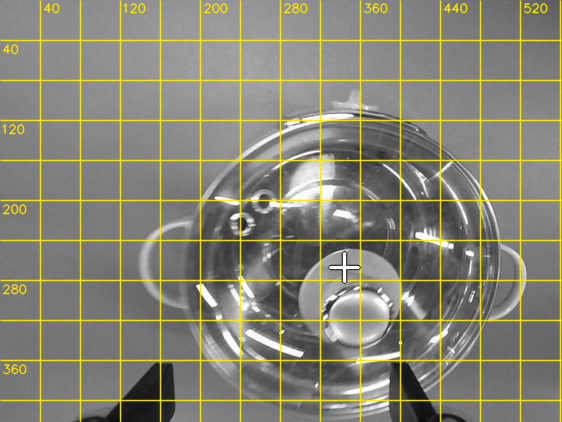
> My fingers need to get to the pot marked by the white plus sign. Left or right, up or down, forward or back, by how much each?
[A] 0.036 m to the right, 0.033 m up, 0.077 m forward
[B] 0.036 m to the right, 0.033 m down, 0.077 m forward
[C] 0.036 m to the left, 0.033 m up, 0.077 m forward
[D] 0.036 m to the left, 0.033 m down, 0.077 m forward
[A]
